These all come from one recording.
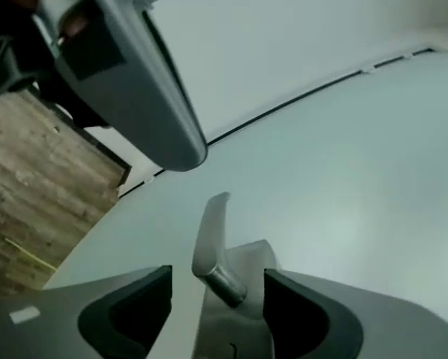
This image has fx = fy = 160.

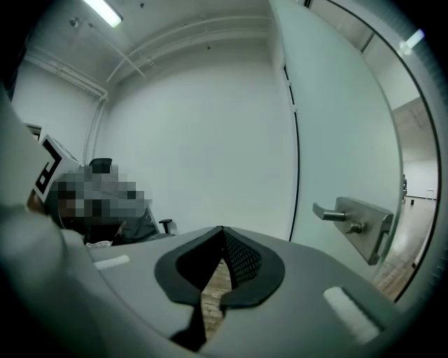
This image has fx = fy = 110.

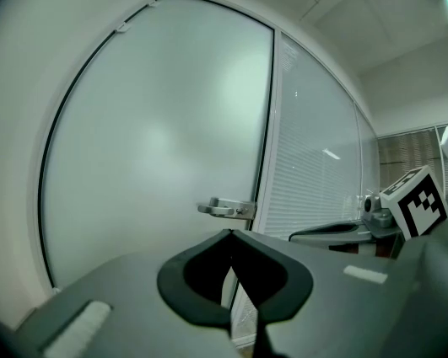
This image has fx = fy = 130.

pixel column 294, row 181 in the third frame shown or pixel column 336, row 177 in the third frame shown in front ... pixel column 294, row 181 in the third frame shown
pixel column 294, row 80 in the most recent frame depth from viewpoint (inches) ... 22.2
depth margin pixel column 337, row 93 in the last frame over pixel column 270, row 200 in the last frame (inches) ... 10.1
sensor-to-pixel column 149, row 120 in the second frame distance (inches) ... 47.8
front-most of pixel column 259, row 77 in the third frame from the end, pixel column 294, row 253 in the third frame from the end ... pixel column 294, row 253 in the third frame from the end
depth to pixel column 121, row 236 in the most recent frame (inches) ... 13.6
